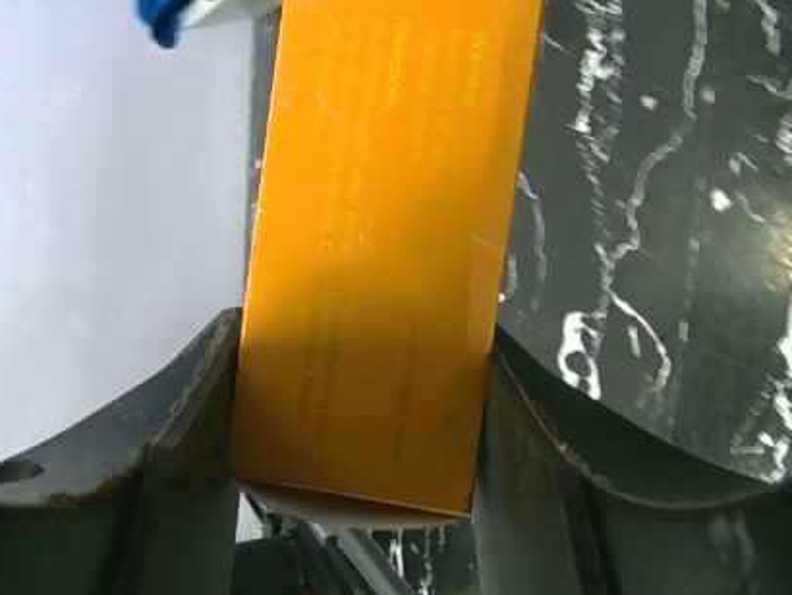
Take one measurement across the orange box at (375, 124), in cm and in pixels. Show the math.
Physical size ≈ 3.8 cm
Edges: (271, 110), (519, 145)
Size in the image = √((519 - 271)² + (145 - 110)²) = 250 px
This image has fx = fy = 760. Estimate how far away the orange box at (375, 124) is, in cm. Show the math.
Distance from the camera = focal length × physical size / size in the image = 760 × 3.8 / 250 = 11.6 cm
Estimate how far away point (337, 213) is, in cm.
11.4
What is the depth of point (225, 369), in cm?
10.8
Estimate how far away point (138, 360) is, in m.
0.843
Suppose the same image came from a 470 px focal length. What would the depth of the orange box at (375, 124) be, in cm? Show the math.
Distance from the camera = focal length × physical size / size in the image = 470 × 3.8 / 250 = 7.1 cm
